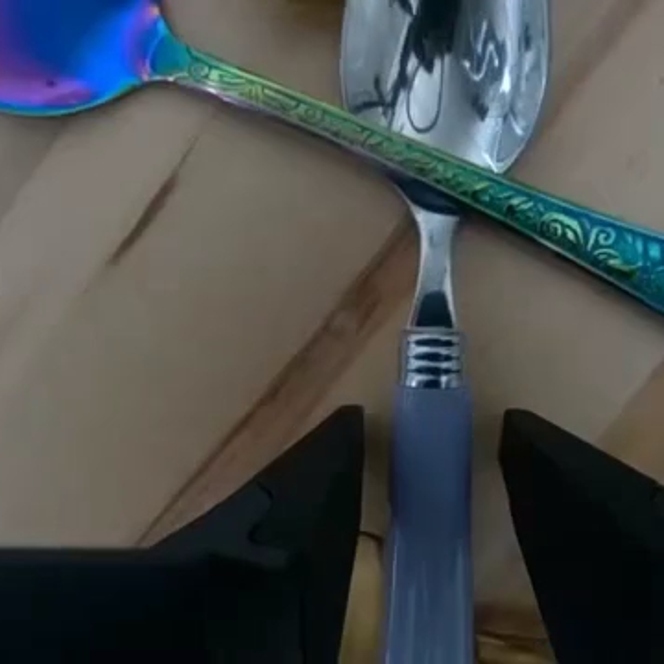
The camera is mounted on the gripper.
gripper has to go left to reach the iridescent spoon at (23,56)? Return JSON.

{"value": true}

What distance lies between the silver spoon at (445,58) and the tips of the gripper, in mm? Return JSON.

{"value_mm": 65}

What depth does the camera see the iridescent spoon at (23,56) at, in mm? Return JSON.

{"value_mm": 96}

